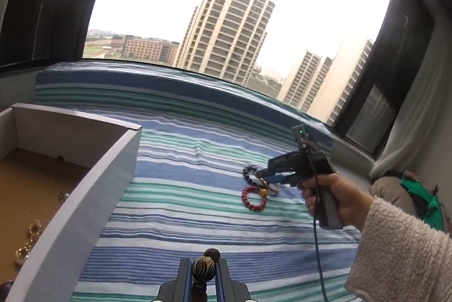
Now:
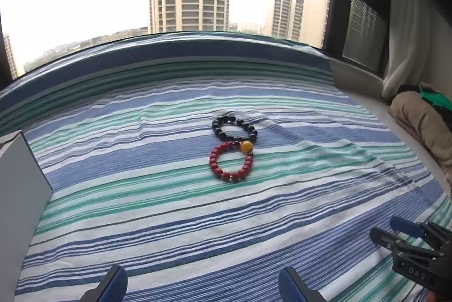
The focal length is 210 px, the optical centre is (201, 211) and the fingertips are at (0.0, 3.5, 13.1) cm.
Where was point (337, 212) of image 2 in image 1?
[307, 243]
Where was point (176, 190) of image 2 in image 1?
[223, 205]
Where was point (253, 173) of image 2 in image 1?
[265, 209]
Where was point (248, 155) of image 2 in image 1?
[264, 198]
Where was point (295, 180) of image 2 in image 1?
[287, 220]
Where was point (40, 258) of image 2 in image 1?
[128, 218]
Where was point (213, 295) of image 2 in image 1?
[242, 263]
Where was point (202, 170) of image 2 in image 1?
[237, 199]
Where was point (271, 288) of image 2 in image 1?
[269, 268]
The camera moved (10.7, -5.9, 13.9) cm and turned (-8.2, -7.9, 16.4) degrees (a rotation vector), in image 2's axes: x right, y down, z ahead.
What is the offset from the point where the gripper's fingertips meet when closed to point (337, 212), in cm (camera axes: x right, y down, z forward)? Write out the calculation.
Same point in image 1: (307, 243)
Lens distortion: noticeable, but triangulation still works here
With the camera's turn undone = (307, 243) rotated by (8.2, 7.9, -16.4) degrees = (347, 176)
Disparity in y = 176 - 212 = -36 px
Pixels from centre = 176 - 211 = -35 px
Depth = (focal length × move down - pixels from centre × move ahead) / disparity = (210 × (-5.9) - (-35) × 13.9) / (-36) = (-1239 - (-486.5)) / (-36) = -752.5 / (-36) = 20.9 cm
Right of the camera ≈ 16.0 cm
Down from the camera ≈ 0.1 cm
Offset = (right, down, depth) - fingertips = (16.0, 0.1, 20.9) - (0.0, 3.5, 13.1) = (16.0, -3.4, 7.8) cm
Between the fingers? no
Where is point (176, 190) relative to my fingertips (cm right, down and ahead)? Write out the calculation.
Same point in image 1: (223, 205)
Lens distortion: small
With the camera's turn undone = (223, 205) rotated by (8.2, 7.9, -16.4) degrees = (246, 164)
Disparity in x = 246 - 176 = 70 px
Pixels from centre = 246 - 201 = 45 px
Depth = (focal length × move right - pixels from centre × move ahead) / disparity = (210 × 10.7 - 45 × 13.9) / 70 = (2247 - 625.5) / 70 = 1621.5 / 70 = 23.2 cm
Right of the camera = (x - centre x) × depth / focal length = (176 - 201) × 23.2 / 210 = -2.8 cm
Down from the camera = (y - centre y) × depth / focal length = (190 - 211) × 23.2 / 210 = -2.3 cm
Offset = (right, down, depth) - fingertips = (-2.8, -2.3, 23.2) - (0.0, 3.5, 13.1) = (-2.8, -5.8, 10.1) cm
Between the fingers? no
